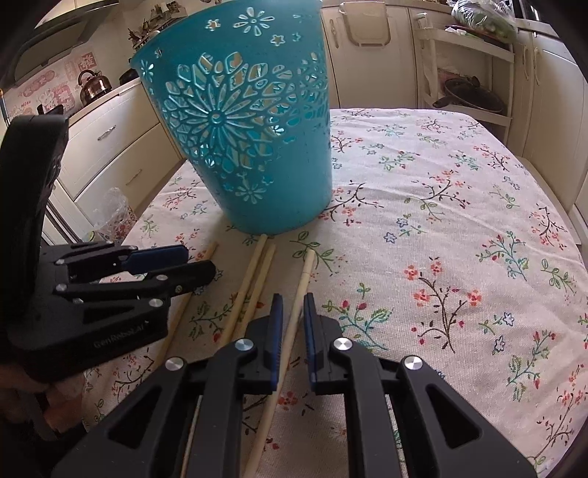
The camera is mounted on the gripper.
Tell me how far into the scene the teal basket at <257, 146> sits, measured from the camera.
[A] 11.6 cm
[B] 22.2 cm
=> [A]
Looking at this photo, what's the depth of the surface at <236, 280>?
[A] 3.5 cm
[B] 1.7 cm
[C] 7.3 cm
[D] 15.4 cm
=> [D]
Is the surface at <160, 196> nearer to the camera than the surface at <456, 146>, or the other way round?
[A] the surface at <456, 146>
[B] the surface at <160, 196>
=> [A]
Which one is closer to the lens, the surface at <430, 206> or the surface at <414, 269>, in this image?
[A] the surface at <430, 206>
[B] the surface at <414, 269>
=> [B]
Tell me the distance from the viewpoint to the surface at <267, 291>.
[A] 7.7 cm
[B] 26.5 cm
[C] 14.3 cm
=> [C]
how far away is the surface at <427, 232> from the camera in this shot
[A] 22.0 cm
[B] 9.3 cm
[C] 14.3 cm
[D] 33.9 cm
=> [C]
